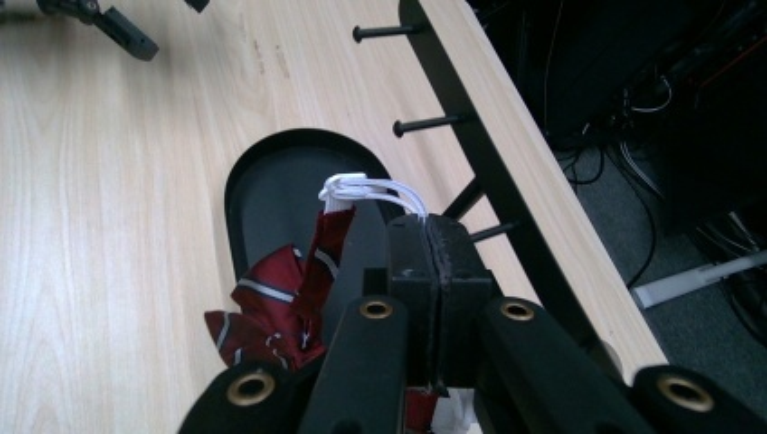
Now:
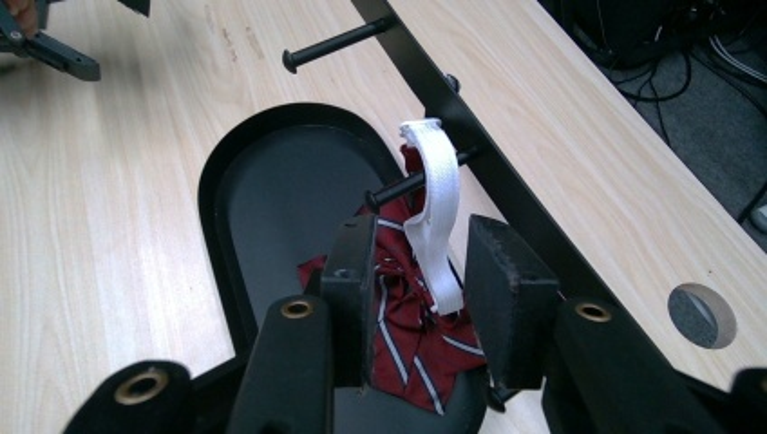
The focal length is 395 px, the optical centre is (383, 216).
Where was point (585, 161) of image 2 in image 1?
hidden
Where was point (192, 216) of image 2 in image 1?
[207, 207]
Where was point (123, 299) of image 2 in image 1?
[130, 273]
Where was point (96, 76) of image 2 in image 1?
[149, 57]
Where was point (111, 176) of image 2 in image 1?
[129, 152]
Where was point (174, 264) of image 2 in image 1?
[185, 250]
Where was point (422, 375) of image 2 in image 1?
hidden
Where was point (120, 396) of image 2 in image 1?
on the gripper
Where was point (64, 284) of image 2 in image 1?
[68, 249]
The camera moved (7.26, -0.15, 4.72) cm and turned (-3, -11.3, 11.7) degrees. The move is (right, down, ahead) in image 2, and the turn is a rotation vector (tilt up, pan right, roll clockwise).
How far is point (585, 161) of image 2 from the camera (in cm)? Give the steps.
In image 1: hidden, so can't triangulate
Depth by eye ≈ 35.2 cm
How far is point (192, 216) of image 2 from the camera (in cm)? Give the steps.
In image 1: (207, 207)
Lens distortion: small
With the camera's turn undone = (207, 207) rotated by (3, 11.3, -11.7) degrees = (293, 214)
Shift in x = 293 - 192 = 101 px
Pixels from centre = 293 - 383 = -90 px
Depth = (focal length * move right - pixels from centre * move ahead) / shift = (395 * 7.26 - (-90) * 4.72) / 101 = (2867.7 - (-424.8)) / 101 = 3292.5 / 101 = 32.6 cm
